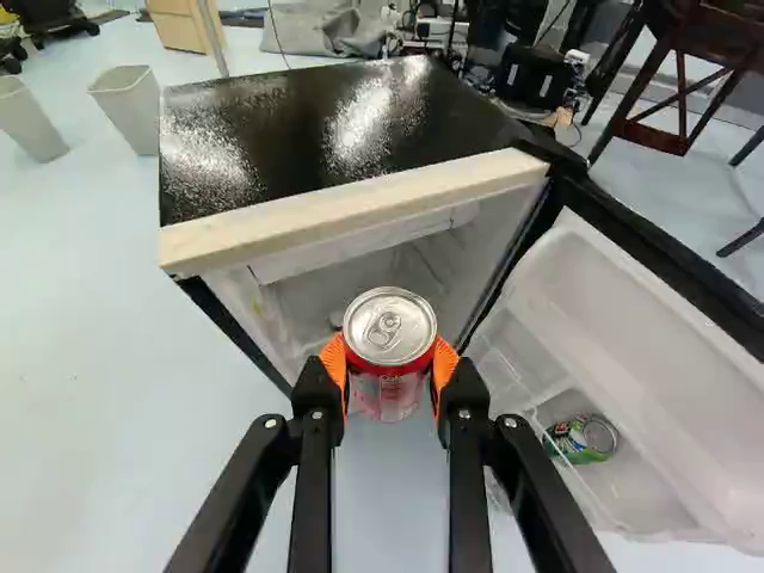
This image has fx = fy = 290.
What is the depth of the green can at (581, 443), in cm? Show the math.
True size ≈ 7.5 cm
Opposite edges: (581, 414), (581, 463)
Size in the image = 463 - 414 = 49 px
Distance from the camera = focal length * true size / size in the image = 290 * 7.5 / 49 = 44.4 cm
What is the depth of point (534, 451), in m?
0.110
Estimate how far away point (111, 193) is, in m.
1.490
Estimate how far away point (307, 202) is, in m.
0.293
